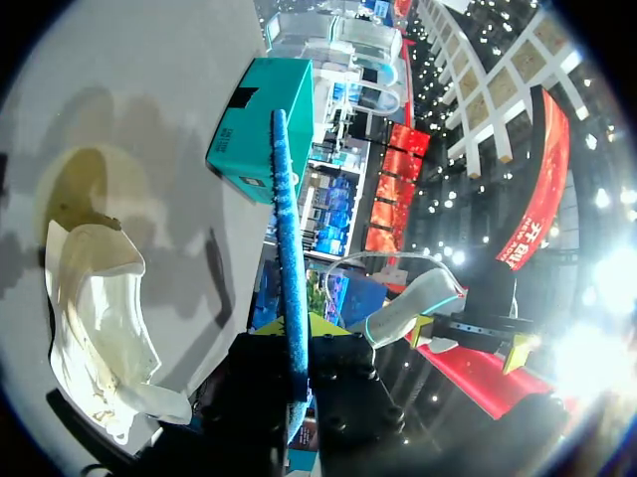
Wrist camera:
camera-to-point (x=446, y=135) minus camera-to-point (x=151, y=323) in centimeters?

Behind point (x=151, y=323), at a greater camera distance, sits point (x=446, y=135), by 522 cm.

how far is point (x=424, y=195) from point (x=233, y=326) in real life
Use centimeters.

The segment joining point (x=233, y=326) and point (x=424, y=195) has a length of 721 cm.

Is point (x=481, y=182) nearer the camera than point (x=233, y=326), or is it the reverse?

Looking at point (x=481, y=182) and point (x=233, y=326), what sits nearer the lens is point (x=233, y=326).

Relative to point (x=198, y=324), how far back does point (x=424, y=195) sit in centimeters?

The depth gap between point (x=198, y=324) and the farther point (x=424, y=195) is 588 cm.

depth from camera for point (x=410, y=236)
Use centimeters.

The distance between the lens and point (x=410, y=236) is 658 cm.

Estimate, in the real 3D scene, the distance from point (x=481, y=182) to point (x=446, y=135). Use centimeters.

The distance separating point (x=481, y=182) and point (x=446, y=135) is roughly 242 cm.

